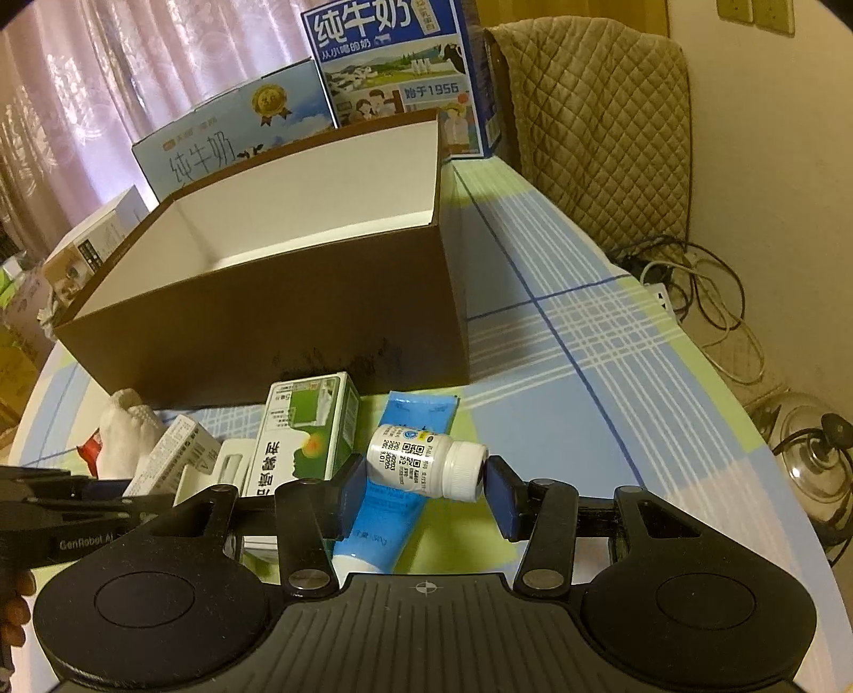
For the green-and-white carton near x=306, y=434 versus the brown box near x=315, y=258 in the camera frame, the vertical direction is down.
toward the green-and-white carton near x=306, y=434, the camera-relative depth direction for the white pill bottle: farther
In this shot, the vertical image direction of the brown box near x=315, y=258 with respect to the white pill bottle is up.
